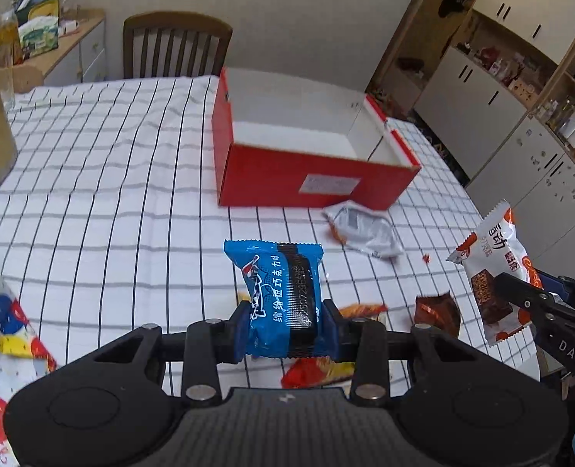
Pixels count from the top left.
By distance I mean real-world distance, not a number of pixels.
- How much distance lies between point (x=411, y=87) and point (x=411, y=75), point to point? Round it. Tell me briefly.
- About 15cm.
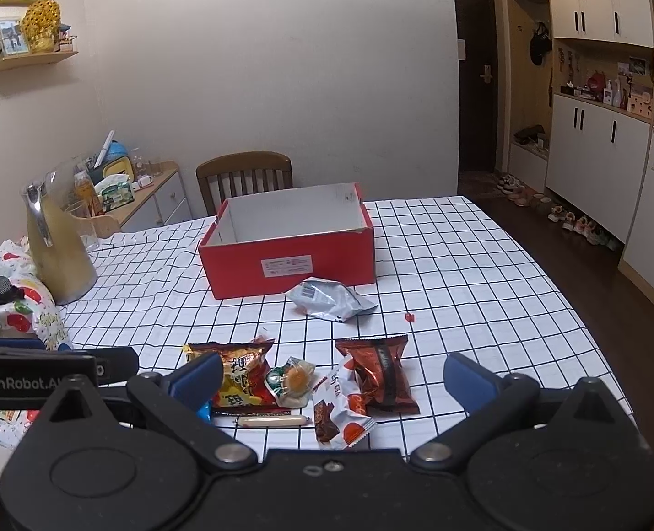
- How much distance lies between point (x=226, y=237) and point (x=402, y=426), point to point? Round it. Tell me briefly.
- About 49cm.
